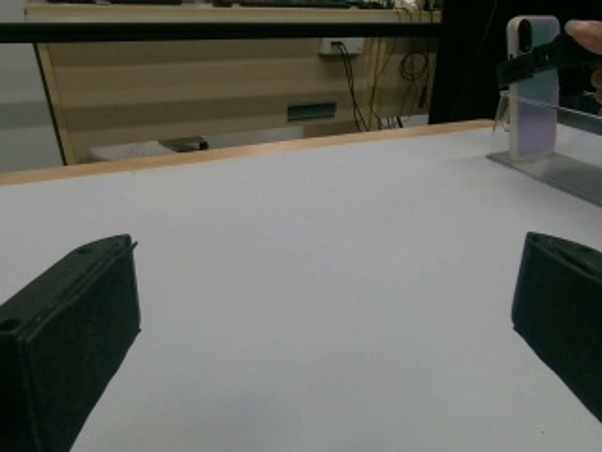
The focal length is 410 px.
For this image, determine the depth of the faint glassy strip at (597, 170).
A. 24.0 cm B. 37.5 cm
Answer: B
The faint glassy strip at (597, 170) is how far from point (89, 46)?
A. 132.5 cm B. 244.8 cm C. 452.2 cm D. 835.6 cm
Answer: A
What distance separates point (237, 238) from the camera?
A. 30.0 cm B. 14.0 cm
Answer: A
Where along the depth axis is point (162, 338), counting from the camera?
A. 10.6 cm B. 20.9 cm C. 81.4 cm D. 41.2 cm
Answer: B
Find the distance between point (172, 142) and the camera.
A. 310.9 cm B. 145.9 cm C. 1412.7 cm D. 662.8 cm
Answer: B
